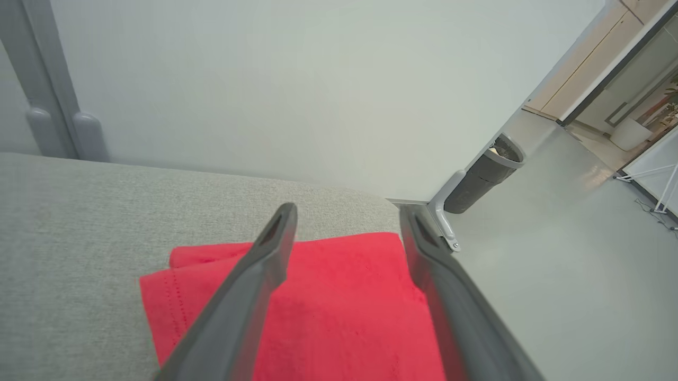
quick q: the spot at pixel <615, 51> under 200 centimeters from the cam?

No.

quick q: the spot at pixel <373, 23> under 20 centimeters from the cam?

No.

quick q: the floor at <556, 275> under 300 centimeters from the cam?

Yes.

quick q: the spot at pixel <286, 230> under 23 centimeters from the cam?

Yes.

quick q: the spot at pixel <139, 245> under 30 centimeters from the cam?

Yes.

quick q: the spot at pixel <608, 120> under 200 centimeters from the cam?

No.

